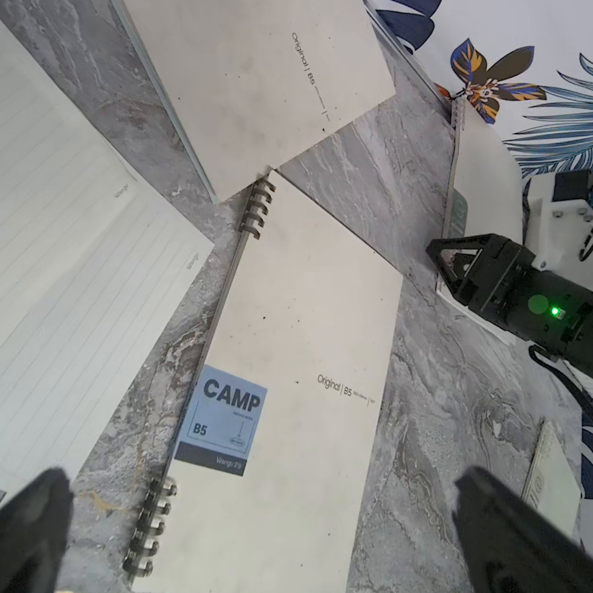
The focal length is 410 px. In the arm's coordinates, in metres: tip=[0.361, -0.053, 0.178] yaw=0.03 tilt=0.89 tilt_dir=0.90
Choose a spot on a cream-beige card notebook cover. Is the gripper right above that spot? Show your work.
Cream-beige card notebook cover: pixel (254, 507)
Where the gripper would land: (83, 404)
Error right in the picture ≈ 0.115 m
Error up in the picture ≈ -0.074 m
Picture right, in the arm's axes = (cos(yaw), sin(yaw)) = (cos(0.03), sin(0.03)) = (1.000, 0.030)
Picture up, in the arm's axes = (-sin(yaw), cos(yaw)) = (-0.030, 1.000)
Move = error right × picture right + error up × picture up = 0.115 × (1.000, 0.030) + (-0.074) × (-0.030, 1.000) = (0.117, -0.071) m
New position = tip + move = (0.361, -0.053) + (0.117, -0.071) = (0.478, -0.124) m
Length of the move = √(0.117² + (-0.071)²) = 0.137 m
Lined up (within 0.02 m)? 0.137 ≥ 0.02, so no
